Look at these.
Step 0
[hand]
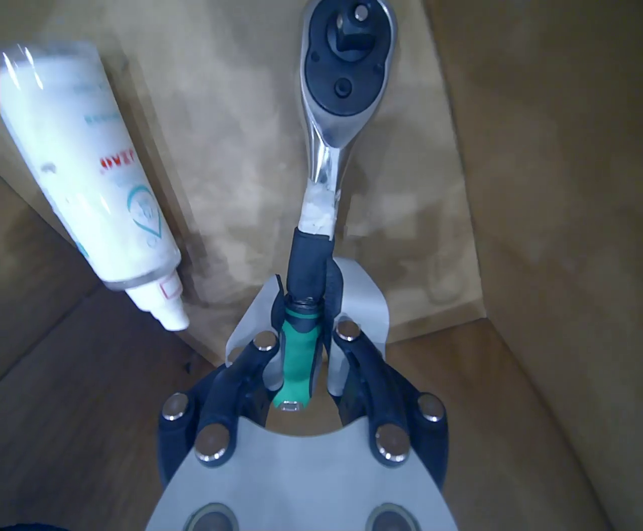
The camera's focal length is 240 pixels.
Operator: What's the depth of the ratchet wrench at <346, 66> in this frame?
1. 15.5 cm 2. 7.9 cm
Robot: 2
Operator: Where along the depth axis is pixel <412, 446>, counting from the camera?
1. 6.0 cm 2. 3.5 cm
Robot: 1
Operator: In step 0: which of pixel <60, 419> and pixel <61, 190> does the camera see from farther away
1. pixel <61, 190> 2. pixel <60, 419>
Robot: 2
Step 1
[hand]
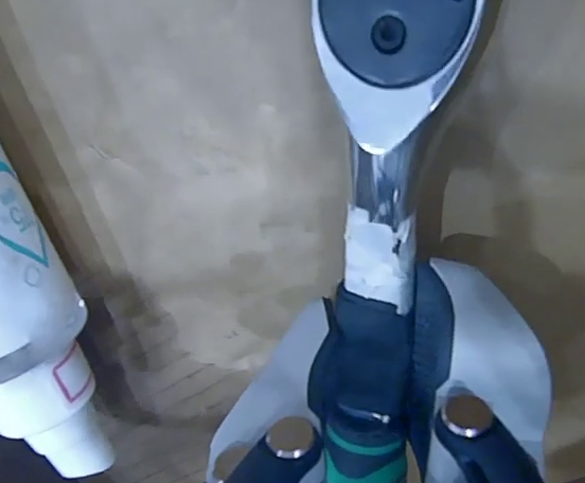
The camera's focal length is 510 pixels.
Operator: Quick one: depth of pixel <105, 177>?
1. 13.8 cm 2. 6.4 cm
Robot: 1
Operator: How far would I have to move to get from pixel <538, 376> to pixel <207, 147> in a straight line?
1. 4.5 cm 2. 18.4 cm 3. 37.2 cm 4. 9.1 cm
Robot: 4
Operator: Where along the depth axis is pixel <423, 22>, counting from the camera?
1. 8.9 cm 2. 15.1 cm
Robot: 1
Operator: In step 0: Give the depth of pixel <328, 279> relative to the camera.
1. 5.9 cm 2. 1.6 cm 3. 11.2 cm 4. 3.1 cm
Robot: 3
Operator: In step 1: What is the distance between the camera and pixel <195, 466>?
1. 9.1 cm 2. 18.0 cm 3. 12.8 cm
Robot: 2
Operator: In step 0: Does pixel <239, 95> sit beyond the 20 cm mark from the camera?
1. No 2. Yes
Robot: 1
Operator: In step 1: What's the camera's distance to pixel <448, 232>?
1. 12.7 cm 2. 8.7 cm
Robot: 1
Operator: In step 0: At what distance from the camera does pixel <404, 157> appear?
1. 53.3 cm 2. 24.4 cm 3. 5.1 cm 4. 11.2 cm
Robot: 4
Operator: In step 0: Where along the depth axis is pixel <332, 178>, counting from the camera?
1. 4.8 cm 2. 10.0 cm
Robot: 2
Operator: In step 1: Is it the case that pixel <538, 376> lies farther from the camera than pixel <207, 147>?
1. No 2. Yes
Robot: 1
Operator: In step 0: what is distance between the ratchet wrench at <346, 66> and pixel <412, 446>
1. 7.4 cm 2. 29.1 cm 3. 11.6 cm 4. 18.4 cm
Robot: 3
